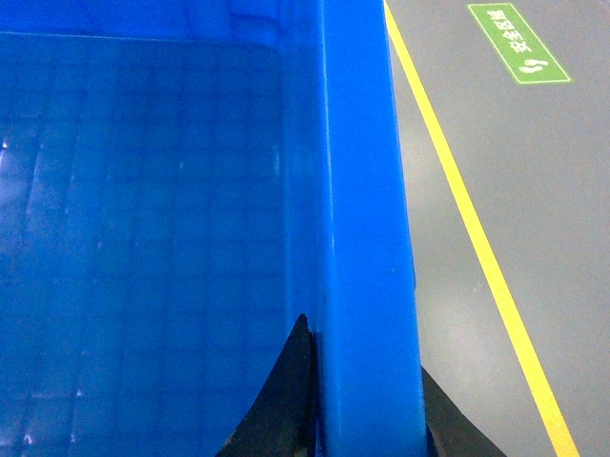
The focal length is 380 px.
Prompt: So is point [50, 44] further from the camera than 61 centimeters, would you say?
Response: Nope.

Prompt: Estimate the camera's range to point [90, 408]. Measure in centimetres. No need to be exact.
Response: Approx. 20 centimeters.

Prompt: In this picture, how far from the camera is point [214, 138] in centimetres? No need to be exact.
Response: Approx. 25 centimeters.

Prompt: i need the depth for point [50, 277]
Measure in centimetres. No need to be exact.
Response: Approx. 22 centimeters.

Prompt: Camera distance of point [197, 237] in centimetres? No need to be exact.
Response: Approx. 23 centimeters.

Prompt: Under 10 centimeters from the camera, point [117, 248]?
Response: Nope.

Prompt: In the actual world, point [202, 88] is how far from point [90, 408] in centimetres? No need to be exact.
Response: Approx. 20 centimeters.

